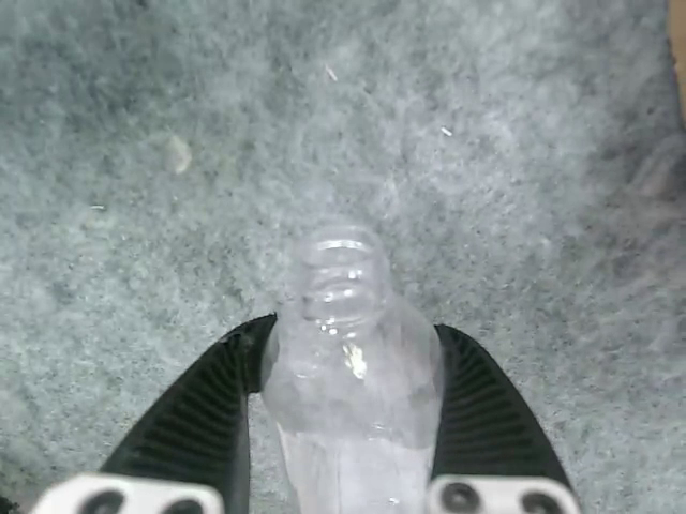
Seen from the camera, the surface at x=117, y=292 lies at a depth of 5.8 inches.
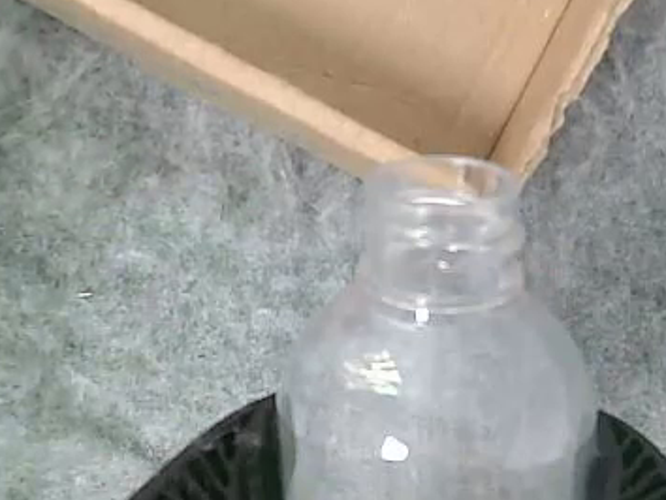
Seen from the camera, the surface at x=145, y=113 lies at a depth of 8.3 inches.
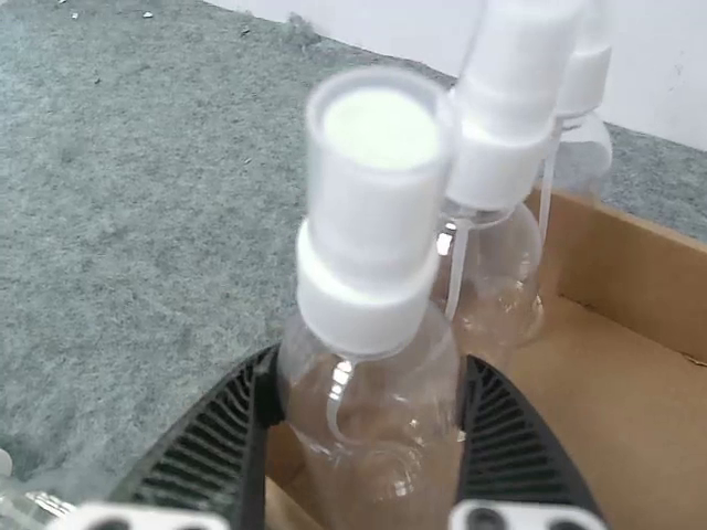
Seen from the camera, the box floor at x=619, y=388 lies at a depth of 7.8 inches.
